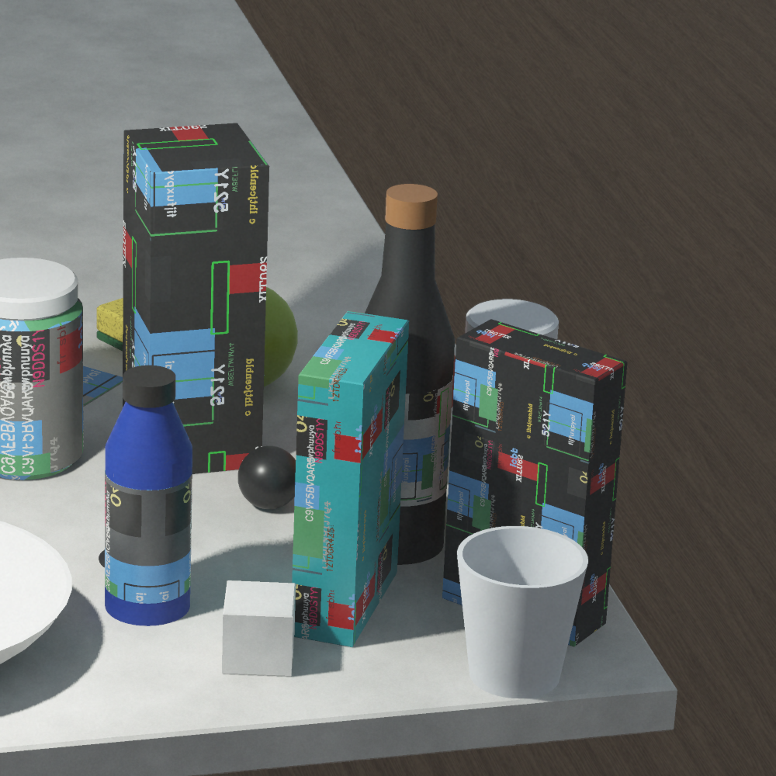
nearer the camera? the box seen at (348, 476) or the surface at (445, 289)
The closer one is the box seen at (348, 476).
Quick one: the surface at (617, 192) nearer the lens than the bottle seen at (148, 504)? (Y/N)
N.
distance camera the cup seen at (519, 607)
Close to 165 centimetres.
i need the depth for the surface at (241, 594)
170 centimetres or so.
how far is it the surface at (617, 192) to the cup seen at (519, 607)
They're about 290 centimetres apart.
What is the distance between the camera and the surface at (556, 104)?
Depth: 486 centimetres.
Estimate the true distance between the box seen at (348, 476) and the bottle seen at (148, 504).
It's about 12 centimetres.
What's the distance to the surface at (237, 46) from the camera position?
Somewhere near 271 centimetres.
